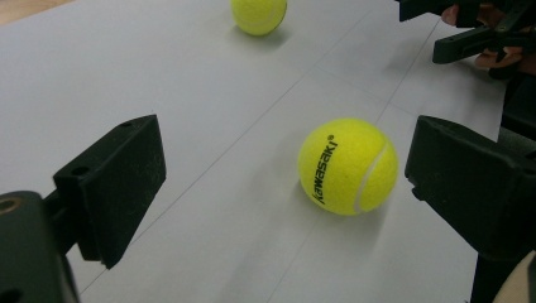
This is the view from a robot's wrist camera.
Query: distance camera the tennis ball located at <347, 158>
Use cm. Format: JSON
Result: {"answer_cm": 16.4}
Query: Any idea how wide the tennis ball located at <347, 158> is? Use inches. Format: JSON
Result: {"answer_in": 2.5}
